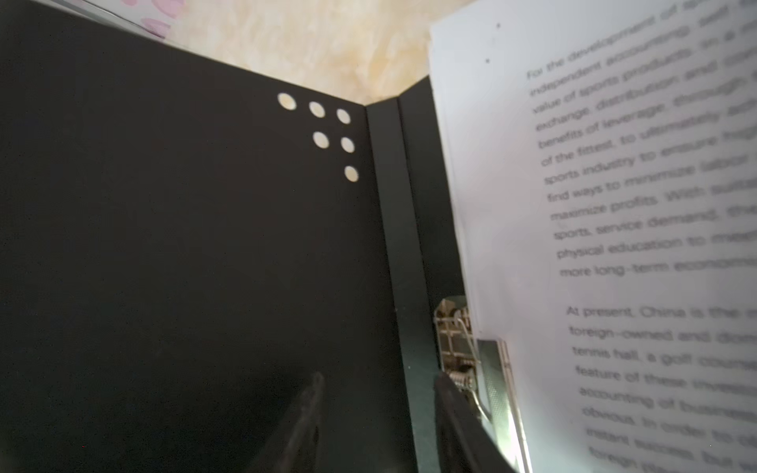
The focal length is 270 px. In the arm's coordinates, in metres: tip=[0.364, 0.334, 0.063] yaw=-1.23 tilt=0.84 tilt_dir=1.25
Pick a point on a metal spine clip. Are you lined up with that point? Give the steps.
Metal spine clip: at (462, 348)
Going straight down, the gripper lands at: (436, 348)
Gap right in the image ~ 0.012 m
Gap up in the image ~ 0.002 m
Image right, in the arm's axes = (cos(yaw), sin(yaw)) = (cos(-1.23), sin(-1.23)) = (0.334, -0.942)
Image up, in the arm's axes = (-sin(yaw), cos(yaw)) = (0.942, 0.334)
Move = gap right * image right + gap up * image up = 0.012 * (0.334, -0.942) + 0.002 * (0.942, 0.334) = (0.006, -0.011) m
Goal = tip + move = (0.364, 0.334) + (0.006, -0.011) = (0.370, 0.323) m
Distance to move = sqrt(0.006**2 + (-0.011)**2) = 0.013 m
Lined up (within 0.02 m)? 0.013 < 0.02, so yes
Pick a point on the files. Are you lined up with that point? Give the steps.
Files: at (614, 205)
Going straight down, the gripper lands at: (436, 348)
Gap right in the image ~ 0.066 m
Gap up in the image ~ 0.059 m
Image right, in the arm's axes = (cos(yaw), sin(yaw)) = (cos(-1.23), sin(-1.23)) = (0.334, -0.942)
Image up, in the arm's axes = (-sin(yaw), cos(yaw)) = (0.942, 0.334)
Move = gap right * image right + gap up * image up = 0.066 * (0.334, -0.942) + 0.059 * (0.942, 0.334) = (0.078, -0.042) m
Goal = tip + move = (0.364, 0.334) + (0.078, -0.042) = (0.442, 0.292) m
Distance to move = sqrt(0.078**2 + (-0.042)**2) = 0.089 m
Lined up (within 0.02 m)? 0.089 >= 0.02, so no
